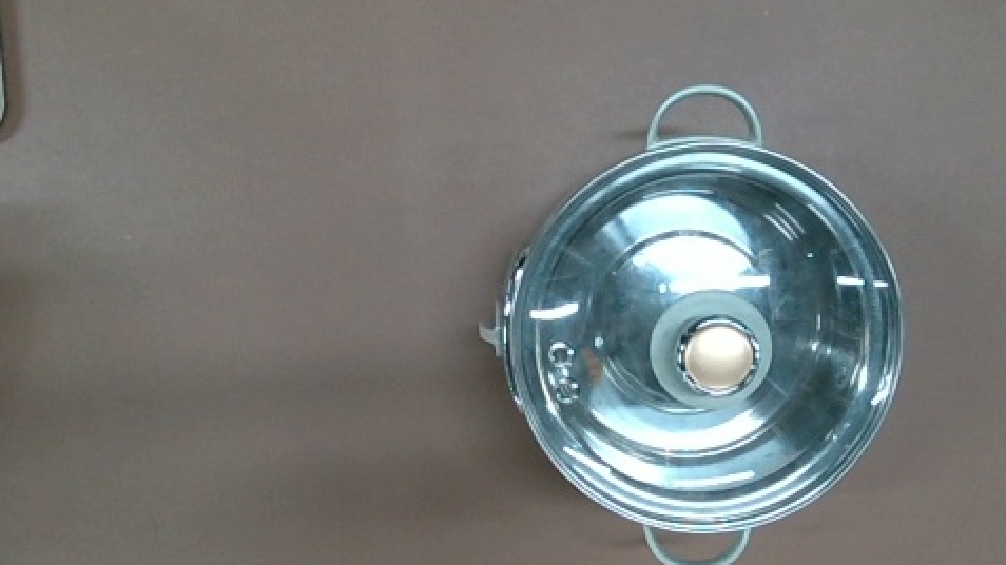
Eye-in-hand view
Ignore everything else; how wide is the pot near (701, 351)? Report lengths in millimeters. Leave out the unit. 248
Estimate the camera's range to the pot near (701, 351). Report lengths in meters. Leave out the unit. 0.453
